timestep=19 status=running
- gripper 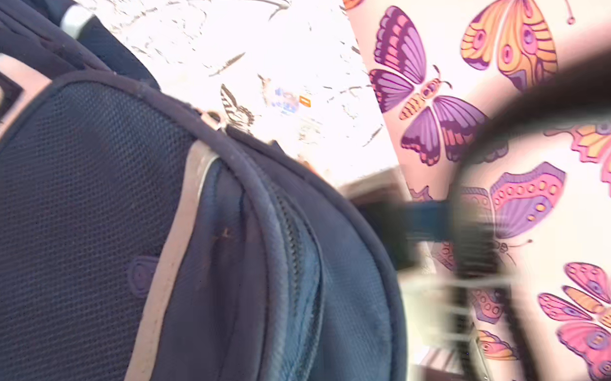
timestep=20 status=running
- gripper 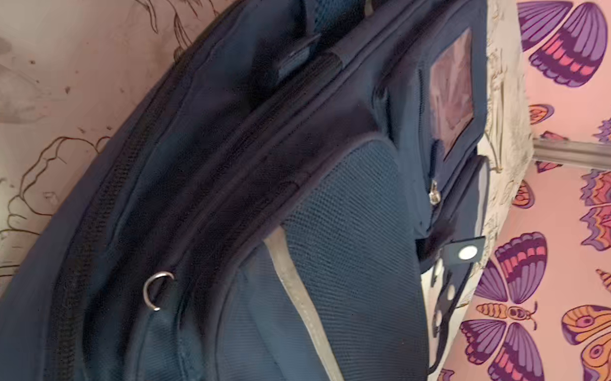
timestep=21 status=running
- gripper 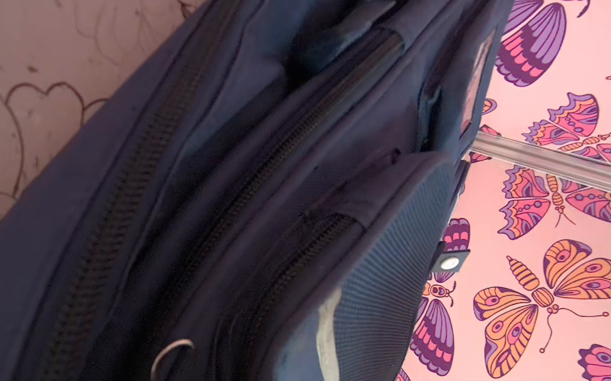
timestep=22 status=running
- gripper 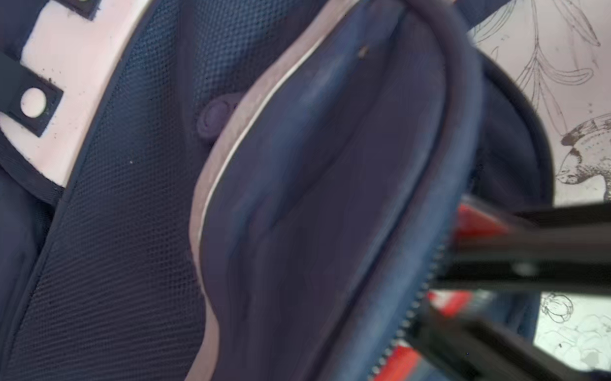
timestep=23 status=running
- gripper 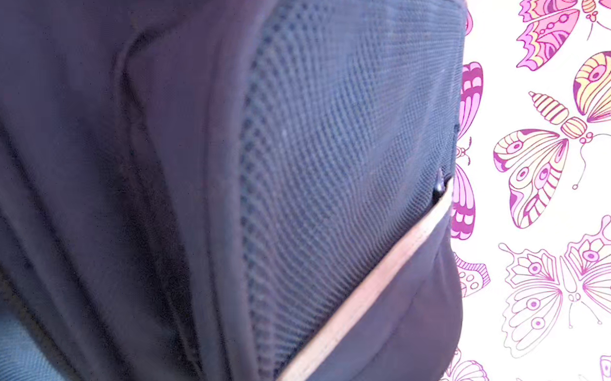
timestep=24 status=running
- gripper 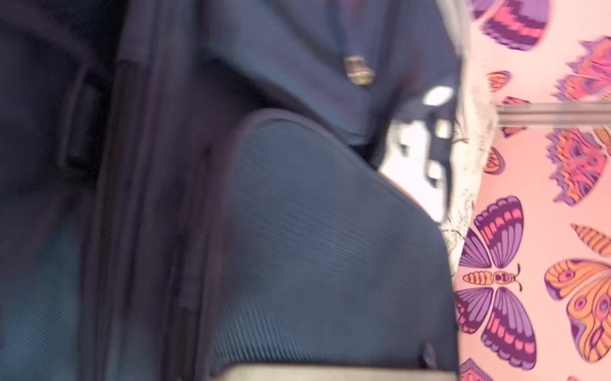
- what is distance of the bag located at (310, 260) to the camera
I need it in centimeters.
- About 14.2 cm.
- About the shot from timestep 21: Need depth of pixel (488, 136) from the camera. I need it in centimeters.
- 85.3 cm or so.
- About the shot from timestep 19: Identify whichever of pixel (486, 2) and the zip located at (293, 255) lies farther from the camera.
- Pixel (486, 2) is more distant.
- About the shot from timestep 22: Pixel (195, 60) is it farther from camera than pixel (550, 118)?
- no
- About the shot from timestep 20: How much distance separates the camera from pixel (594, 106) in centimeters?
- It's about 68.8 cm away.
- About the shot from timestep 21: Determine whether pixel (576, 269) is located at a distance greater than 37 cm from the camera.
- yes
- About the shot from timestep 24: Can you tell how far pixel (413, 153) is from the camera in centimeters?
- Around 24.9 cm.
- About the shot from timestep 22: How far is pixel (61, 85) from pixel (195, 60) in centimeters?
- Straight line: 7.3 cm.
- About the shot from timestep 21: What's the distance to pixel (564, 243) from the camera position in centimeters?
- That's 76.5 cm.
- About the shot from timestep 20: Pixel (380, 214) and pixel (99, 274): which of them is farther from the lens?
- Pixel (380, 214), I'd say.
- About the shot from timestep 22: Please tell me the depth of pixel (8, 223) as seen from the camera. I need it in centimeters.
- Roughly 14.1 cm.
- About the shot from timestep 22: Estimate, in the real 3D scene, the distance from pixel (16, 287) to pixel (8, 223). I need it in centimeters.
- 3.0 cm or so.
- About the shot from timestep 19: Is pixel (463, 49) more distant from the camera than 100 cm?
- no
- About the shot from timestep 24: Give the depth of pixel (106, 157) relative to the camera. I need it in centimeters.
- The depth is 11.4 cm.
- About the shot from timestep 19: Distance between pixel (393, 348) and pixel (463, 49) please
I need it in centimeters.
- I'd say 63.8 cm.
